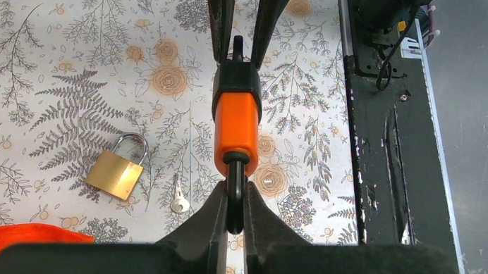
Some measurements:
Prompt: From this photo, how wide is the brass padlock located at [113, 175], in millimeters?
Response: roughly 46 mm

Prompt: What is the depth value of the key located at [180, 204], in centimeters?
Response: 33.5 cm or so.

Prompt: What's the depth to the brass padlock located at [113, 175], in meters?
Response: The brass padlock located at [113, 175] sits about 0.314 m away.

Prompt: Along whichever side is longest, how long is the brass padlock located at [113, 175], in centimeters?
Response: Roughly 7.3 cm.

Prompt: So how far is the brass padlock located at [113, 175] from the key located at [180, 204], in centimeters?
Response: 7.7 cm

